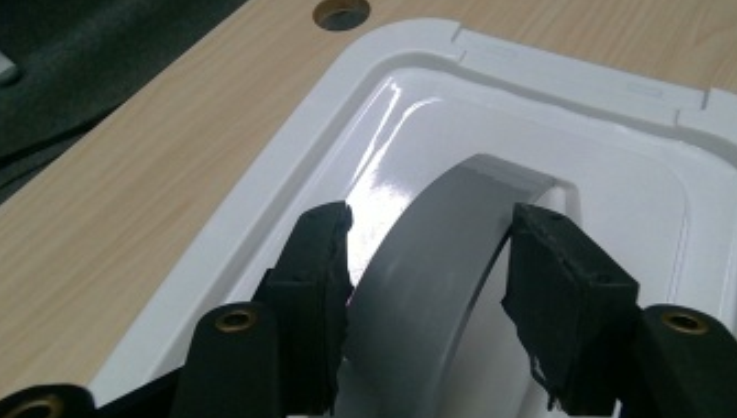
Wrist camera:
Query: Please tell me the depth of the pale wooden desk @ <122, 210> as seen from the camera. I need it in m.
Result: 0.33 meters.
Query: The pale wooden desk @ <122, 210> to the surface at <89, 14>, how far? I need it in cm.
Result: roughly 152 centimeters
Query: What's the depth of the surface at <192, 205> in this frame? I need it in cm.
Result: 33 centimeters or so.
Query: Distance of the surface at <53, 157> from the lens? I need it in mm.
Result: The surface at <53, 157> sits about 1238 millimeters away.
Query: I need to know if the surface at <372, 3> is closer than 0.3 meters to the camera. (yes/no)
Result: No
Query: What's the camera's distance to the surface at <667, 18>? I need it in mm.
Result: About 366 millimeters from the camera.
